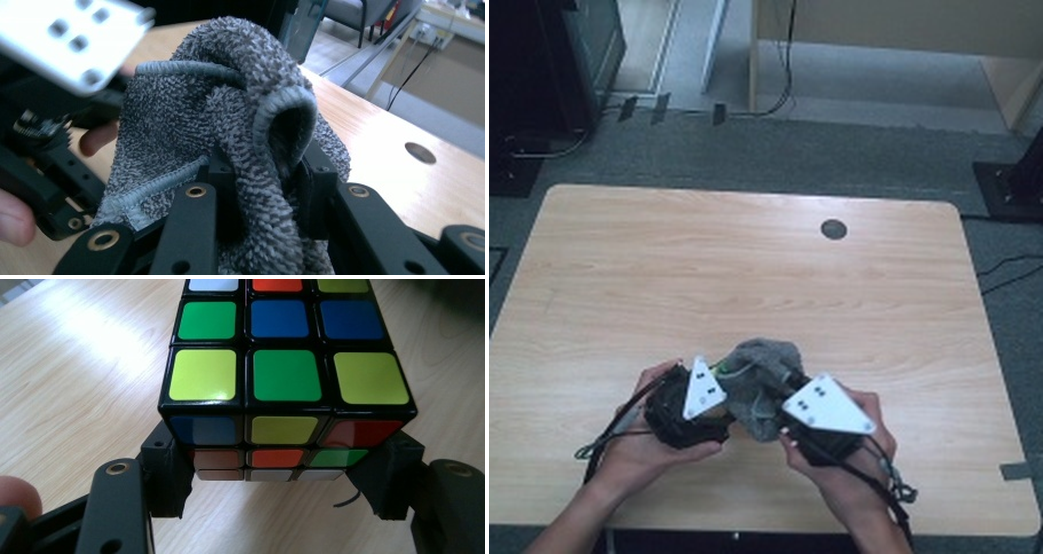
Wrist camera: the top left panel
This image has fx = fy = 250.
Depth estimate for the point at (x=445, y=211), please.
Approximately 31.3 centimetres.
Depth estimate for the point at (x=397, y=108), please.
Approximately 146.8 centimetres.
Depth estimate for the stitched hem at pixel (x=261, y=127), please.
Approximately 7.4 centimetres.
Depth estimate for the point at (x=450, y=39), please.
Approximately 118.8 centimetres.
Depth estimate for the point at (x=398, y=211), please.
Approximately 29.6 centimetres.
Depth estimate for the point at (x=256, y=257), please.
Approximately 6.9 centimetres.
